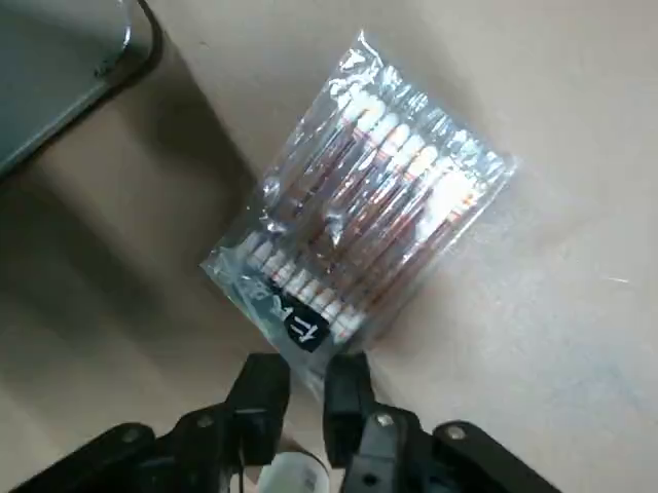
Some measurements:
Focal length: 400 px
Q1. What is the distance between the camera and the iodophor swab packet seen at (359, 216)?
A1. Around 6.1 inches.

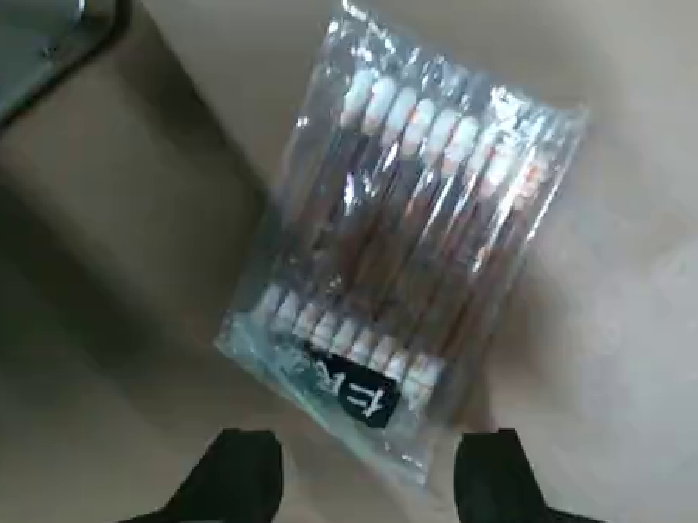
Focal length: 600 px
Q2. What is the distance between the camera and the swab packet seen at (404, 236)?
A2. Around 6.7 inches.

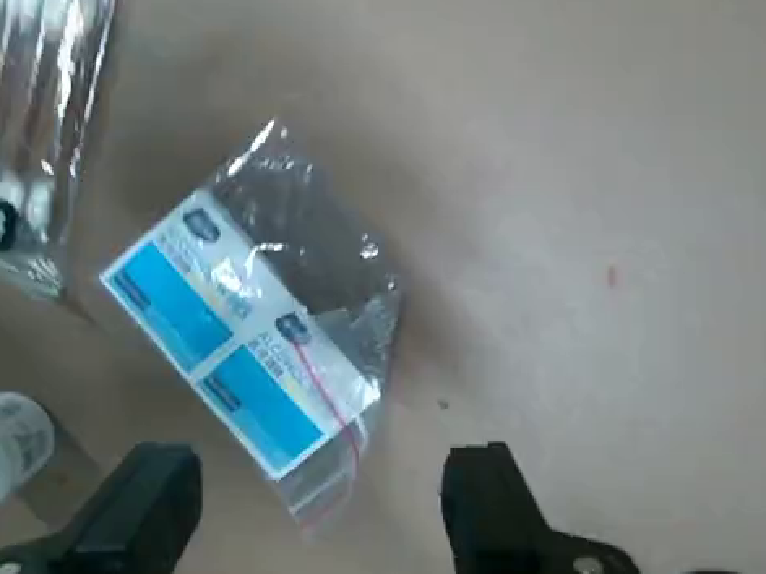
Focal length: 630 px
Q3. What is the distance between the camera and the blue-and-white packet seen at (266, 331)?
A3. Around 9.7 inches.

